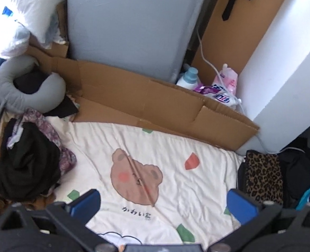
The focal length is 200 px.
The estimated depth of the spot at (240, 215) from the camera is 10.7 centimetres.
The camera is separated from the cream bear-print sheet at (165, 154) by 69.1 centimetres.
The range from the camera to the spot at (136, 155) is 67.5 centimetres.
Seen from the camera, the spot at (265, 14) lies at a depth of 58.9 centimetres.
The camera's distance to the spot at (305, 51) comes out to 38.3 centimetres.
